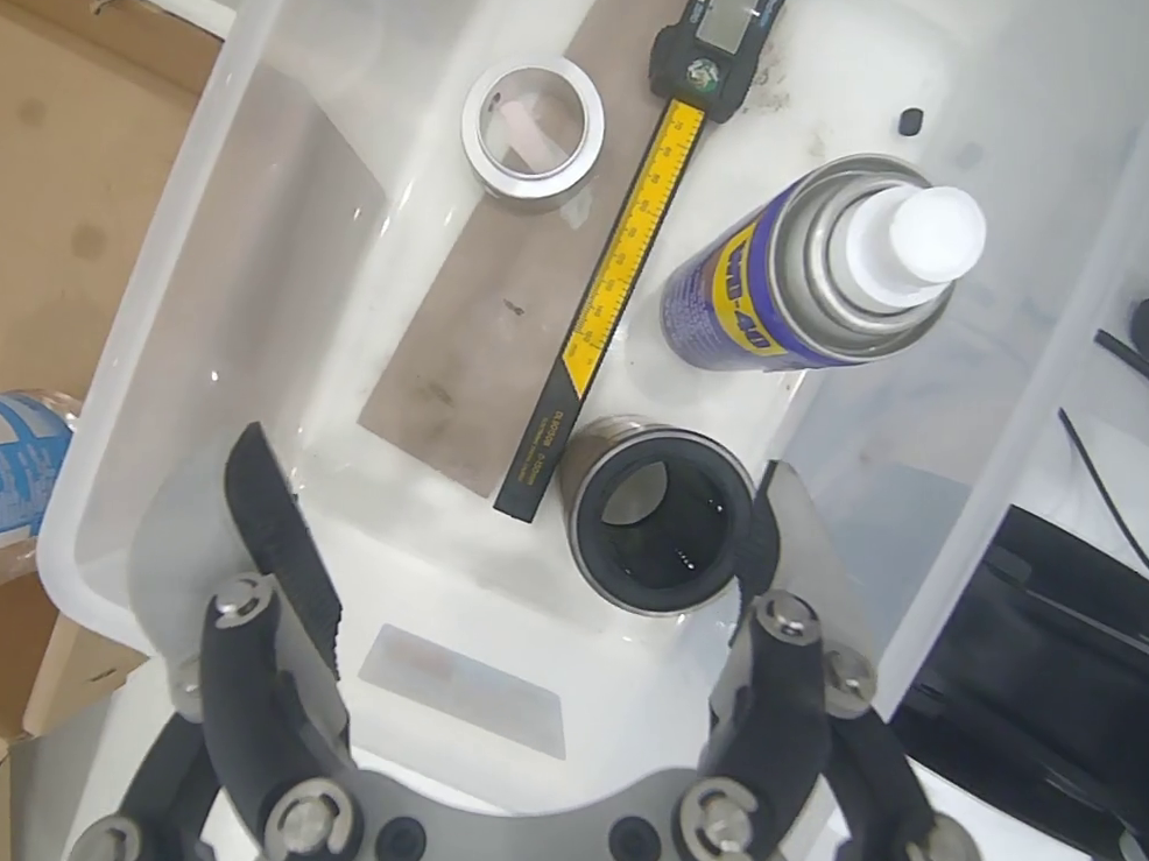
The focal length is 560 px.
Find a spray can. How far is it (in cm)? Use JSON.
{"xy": [847, 269], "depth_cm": 10.8}
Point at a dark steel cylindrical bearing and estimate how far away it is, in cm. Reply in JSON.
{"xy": [655, 500], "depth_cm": 20.5}
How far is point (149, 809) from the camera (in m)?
0.07
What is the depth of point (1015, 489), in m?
0.12
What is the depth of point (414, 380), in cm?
21.5
